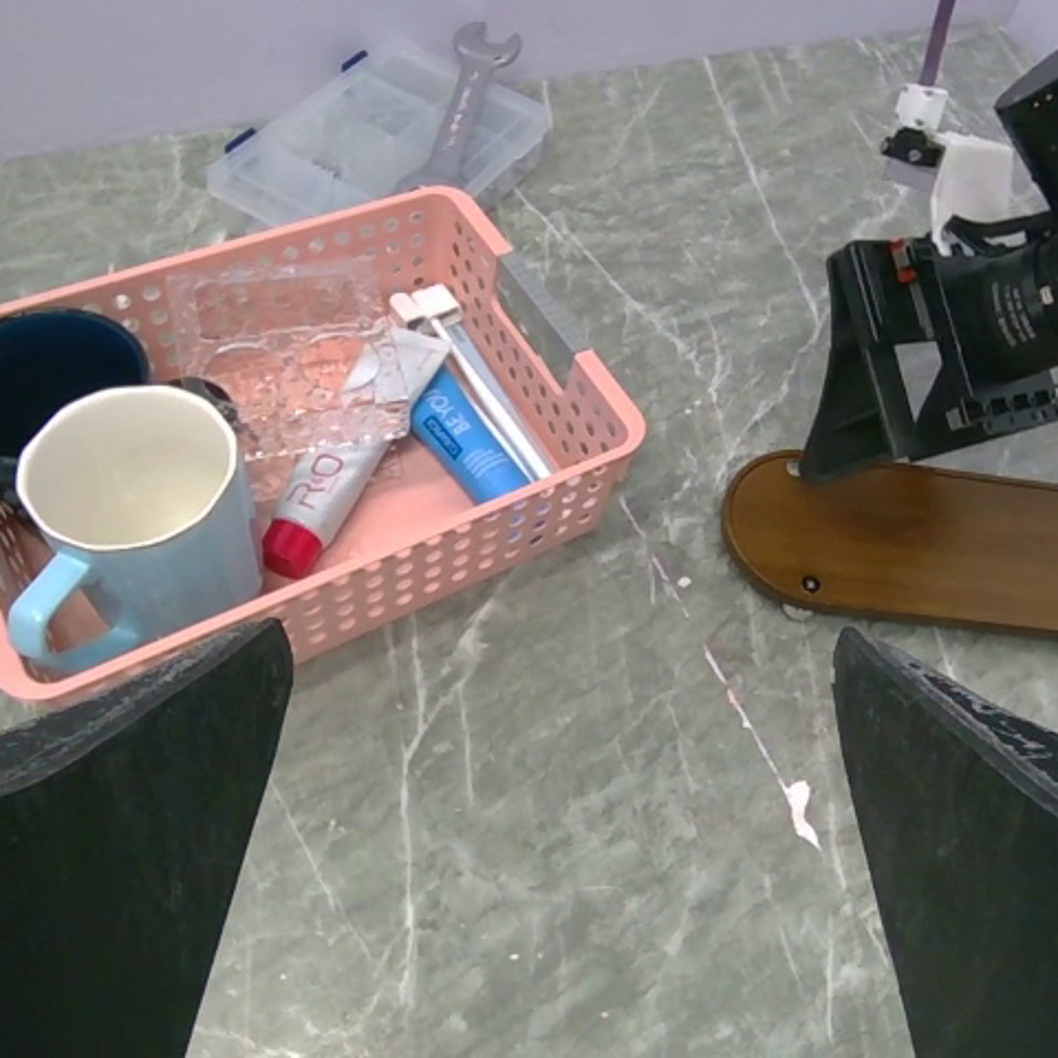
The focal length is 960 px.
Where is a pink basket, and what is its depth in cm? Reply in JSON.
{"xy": [422, 545], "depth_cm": 43.0}
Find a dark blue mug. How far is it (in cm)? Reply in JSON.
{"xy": [51, 353], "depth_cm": 45.2}
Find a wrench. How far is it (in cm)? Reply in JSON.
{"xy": [486, 56], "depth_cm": 68.0}
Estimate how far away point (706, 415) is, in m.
0.59
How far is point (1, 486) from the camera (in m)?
0.42
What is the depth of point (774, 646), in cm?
50.5
